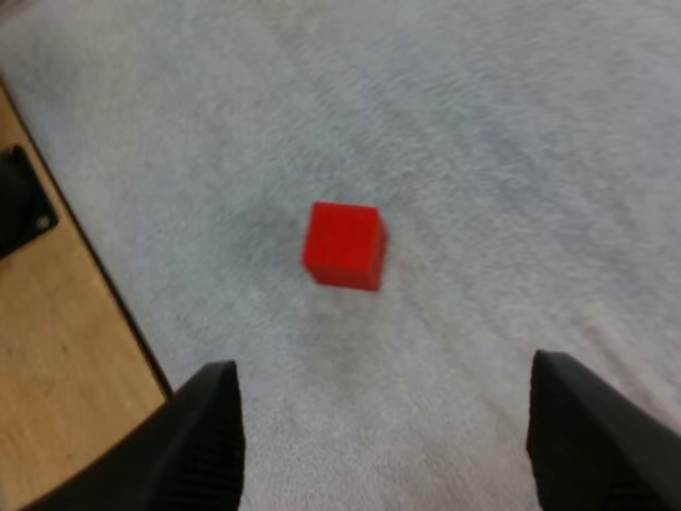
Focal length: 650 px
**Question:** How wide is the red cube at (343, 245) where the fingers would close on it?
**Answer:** 4.9 centimetres

